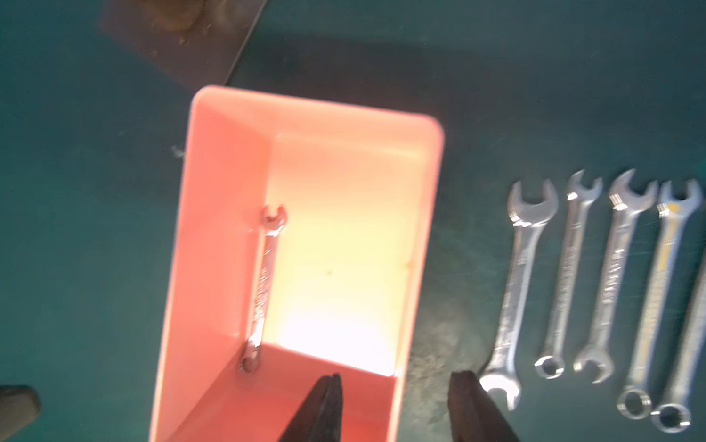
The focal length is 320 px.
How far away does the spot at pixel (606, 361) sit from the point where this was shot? Roughly 22.2 centimetres from the viewpoint.
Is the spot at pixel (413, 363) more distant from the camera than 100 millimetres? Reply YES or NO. YES.
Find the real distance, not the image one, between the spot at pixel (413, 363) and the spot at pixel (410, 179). Close to 14.3 centimetres.
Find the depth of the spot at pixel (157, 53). Close to 31.5 centimetres.
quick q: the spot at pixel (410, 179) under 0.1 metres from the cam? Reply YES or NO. NO.
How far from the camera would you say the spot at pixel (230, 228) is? That's 26.1 centimetres.
